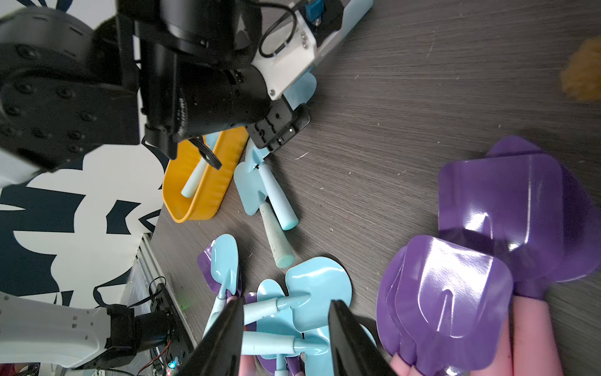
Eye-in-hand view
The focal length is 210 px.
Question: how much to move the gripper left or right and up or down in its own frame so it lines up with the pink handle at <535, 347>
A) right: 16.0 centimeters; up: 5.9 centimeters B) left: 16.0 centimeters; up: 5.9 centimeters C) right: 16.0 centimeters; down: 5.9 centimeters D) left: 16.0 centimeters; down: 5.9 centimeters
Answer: C) right: 16.0 centimeters; down: 5.9 centimeters

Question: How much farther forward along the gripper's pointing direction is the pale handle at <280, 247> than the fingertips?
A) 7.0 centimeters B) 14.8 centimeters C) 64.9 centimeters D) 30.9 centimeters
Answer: B) 14.8 centimeters

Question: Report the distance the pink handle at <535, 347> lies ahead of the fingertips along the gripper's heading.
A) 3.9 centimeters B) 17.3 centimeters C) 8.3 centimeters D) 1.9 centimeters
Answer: D) 1.9 centimeters

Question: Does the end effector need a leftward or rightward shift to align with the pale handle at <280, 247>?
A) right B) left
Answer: B) left

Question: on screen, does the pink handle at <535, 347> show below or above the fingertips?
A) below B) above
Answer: A) below

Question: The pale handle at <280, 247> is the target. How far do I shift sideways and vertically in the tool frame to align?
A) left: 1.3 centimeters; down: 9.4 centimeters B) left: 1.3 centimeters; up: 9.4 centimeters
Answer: A) left: 1.3 centimeters; down: 9.4 centimeters

